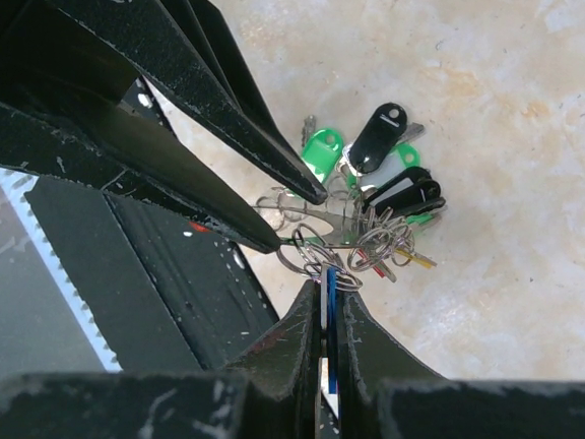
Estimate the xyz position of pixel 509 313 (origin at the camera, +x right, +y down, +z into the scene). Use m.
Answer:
(0.139, 0.060, 0.265)

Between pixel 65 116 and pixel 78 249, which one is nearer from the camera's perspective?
pixel 65 116

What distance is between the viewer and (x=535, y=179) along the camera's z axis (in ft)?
0.843

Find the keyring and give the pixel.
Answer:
[307, 252]

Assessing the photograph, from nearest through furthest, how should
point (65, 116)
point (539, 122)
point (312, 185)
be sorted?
point (65, 116) → point (312, 185) → point (539, 122)

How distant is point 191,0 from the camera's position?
0.144 m

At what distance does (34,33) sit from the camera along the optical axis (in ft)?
0.405

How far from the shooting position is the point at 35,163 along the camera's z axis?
11.4 centimetres

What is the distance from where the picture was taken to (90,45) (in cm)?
13.7

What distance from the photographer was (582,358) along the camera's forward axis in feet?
0.840

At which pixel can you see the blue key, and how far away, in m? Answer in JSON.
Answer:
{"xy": [330, 276], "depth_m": 0.138}

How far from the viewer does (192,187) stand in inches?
5.32

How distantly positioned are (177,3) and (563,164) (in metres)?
0.236

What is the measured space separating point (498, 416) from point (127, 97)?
32.7 centimetres

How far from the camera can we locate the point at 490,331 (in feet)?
0.882

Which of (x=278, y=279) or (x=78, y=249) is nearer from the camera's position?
(x=278, y=279)

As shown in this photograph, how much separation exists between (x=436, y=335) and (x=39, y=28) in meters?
0.255

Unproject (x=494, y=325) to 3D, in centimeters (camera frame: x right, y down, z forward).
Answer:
(13.0, 6.8, 26.8)

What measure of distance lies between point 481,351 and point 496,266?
0.184ft
